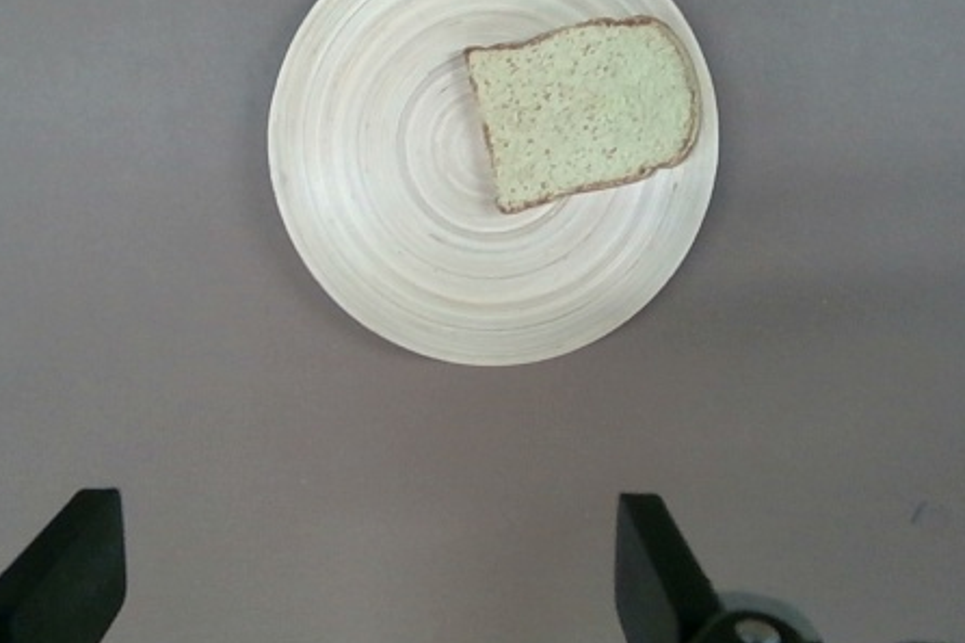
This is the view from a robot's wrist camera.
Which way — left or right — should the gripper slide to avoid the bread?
left
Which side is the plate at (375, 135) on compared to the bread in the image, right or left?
left
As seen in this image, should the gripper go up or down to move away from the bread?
down
